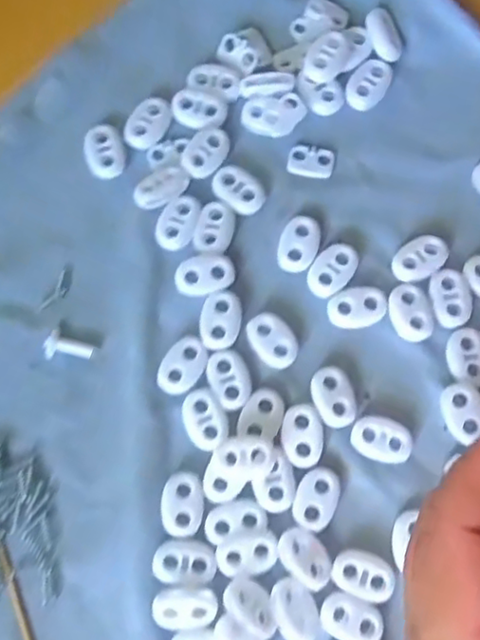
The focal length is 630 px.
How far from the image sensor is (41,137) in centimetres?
26.0

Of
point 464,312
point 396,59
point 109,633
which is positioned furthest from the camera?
point 396,59

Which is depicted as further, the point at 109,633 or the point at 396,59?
the point at 396,59

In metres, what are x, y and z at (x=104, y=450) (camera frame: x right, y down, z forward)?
(-0.050, 0.048, 0.231)

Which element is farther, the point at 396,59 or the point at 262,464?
the point at 396,59

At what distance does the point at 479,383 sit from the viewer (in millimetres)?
235

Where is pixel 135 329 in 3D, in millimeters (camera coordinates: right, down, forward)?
(-40, 4, 243)

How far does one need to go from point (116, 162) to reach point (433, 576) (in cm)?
19.0

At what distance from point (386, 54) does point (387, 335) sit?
117mm

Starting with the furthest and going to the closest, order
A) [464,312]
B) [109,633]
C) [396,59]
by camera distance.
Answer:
[396,59] > [464,312] > [109,633]

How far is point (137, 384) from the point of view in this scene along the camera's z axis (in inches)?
9.33

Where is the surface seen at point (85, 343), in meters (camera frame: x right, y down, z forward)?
(-0.059, 0.009, 0.242)

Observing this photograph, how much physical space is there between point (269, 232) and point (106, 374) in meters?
0.084

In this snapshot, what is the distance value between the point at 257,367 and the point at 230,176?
77mm

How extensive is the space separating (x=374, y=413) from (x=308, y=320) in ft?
0.140

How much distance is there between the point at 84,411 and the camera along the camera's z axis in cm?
23.6

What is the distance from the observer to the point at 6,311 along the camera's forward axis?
24.6cm

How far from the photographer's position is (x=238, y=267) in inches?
9.74

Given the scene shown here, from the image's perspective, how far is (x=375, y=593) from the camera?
0.715ft

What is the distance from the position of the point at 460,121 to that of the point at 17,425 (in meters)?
0.214

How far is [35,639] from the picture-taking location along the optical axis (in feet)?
0.718

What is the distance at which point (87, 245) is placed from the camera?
25.2 centimetres

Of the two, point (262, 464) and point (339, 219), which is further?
point (339, 219)
